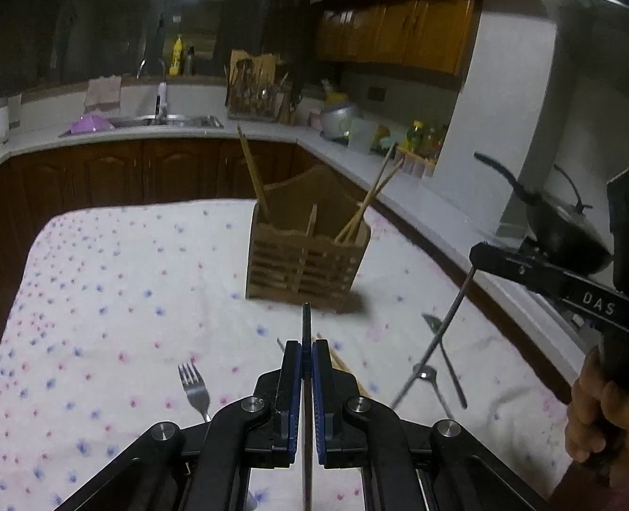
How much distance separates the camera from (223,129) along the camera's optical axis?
4.002ft

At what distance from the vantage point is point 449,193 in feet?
3.19

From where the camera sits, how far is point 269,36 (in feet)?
5.00

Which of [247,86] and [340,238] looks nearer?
[340,238]

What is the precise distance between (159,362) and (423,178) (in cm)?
111.0

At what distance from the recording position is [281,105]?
159.5 cm

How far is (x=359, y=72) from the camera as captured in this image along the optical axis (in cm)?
170.8

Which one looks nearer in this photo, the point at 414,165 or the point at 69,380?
the point at 69,380

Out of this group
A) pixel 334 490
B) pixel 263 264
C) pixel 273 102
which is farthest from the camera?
pixel 273 102

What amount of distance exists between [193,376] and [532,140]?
1.00m

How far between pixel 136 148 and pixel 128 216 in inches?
29.77

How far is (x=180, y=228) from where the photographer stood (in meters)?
0.51

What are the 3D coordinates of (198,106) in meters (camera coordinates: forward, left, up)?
(1.479, 0.677, 0.897)

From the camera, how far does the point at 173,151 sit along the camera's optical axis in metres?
1.12

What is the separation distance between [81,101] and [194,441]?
6.345 ft

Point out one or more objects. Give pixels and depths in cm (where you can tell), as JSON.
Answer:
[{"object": "thin dark metal chopstick", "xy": [305, 461]}, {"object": "white flower-dotted tablecloth", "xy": [128, 295], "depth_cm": 34.0}]

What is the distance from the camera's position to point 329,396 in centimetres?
8.2

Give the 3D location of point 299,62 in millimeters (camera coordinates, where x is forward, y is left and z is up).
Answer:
(1703, 90, 1348)
